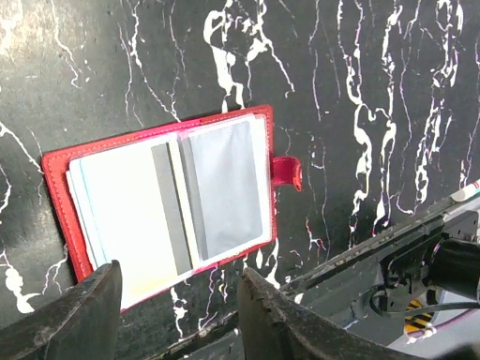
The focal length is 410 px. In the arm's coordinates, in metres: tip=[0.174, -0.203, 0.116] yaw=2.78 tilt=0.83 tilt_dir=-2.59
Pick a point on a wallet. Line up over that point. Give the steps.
Wallet: pixel (161, 190)
Going straight down, the gripper lands at: (83, 220)
Error right in the picture ≈ 0.050 m
Error up in the picture ≈ 0.011 m
Picture right, in the arm's axes = (cos(yaw), sin(yaw)) = (cos(2.78), sin(2.78)) = (-0.935, 0.354)
Picture up, in the arm's axes = (-sin(yaw), cos(yaw)) = (-0.354, -0.935)
Move = error right × picture right + error up × picture up = 0.050 × (-0.935, 0.354) + 0.011 × (-0.354, -0.935) = (-0.051, 0.007) m
Goal = tip + move = (0.174, -0.203) + (-0.051, 0.007) = (0.123, -0.196) m
Length of the move = √((-0.051)² + 0.007²) = 0.051 m
Lined up already (within 0.02 m)? 0.051 ≥ 0.02, so no
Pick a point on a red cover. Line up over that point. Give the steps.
Red cover: pixel (285, 167)
Going straight down, the gripper lands at: (83, 220)
Error right in the picture ≈ 0.150 m
Error up in the picture ≈ 0.020 m
Picture right, in the arm's axes = (cos(yaw), sin(yaw)) = (cos(2.78), sin(2.78)) = (-0.935, 0.354)
Picture up, in the arm's axes = (-sin(yaw), cos(yaw)) = (-0.354, -0.935)
Move = error right × picture right + error up × picture up = 0.150 × (-0.935, 0.354) + 0.020 × (-0.354, -0.935) = (-0.147, 0.034) m
Goal = tip + move = (0.174, -0.203) + (-0.147, 0.034) = (0.027, -0.169) m
Length of the move = √((-0.147)² + 0.034²) = 0.151 m
Lined up already (within 0.02 m)? 0.151 ≥ 0.02, so no
